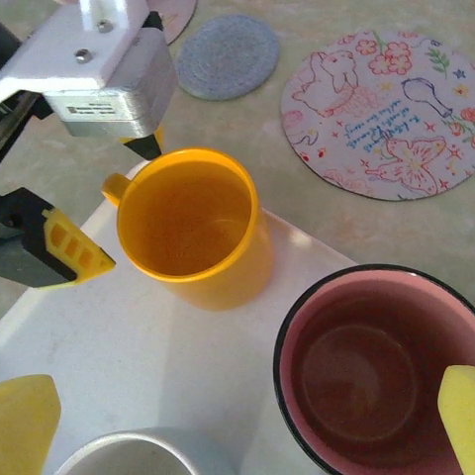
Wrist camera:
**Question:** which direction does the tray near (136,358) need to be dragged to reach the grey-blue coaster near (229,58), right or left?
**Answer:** Right

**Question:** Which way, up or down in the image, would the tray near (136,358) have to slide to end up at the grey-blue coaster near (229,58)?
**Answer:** Up

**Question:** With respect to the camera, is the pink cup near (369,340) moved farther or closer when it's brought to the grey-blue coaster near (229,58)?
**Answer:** Farther

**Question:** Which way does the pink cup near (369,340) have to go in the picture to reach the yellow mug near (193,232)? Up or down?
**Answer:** Up

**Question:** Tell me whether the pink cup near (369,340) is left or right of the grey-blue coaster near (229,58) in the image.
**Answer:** Right

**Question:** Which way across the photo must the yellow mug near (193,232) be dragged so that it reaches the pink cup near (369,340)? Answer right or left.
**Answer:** Right

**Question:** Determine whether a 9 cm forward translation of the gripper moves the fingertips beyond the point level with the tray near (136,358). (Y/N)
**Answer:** N

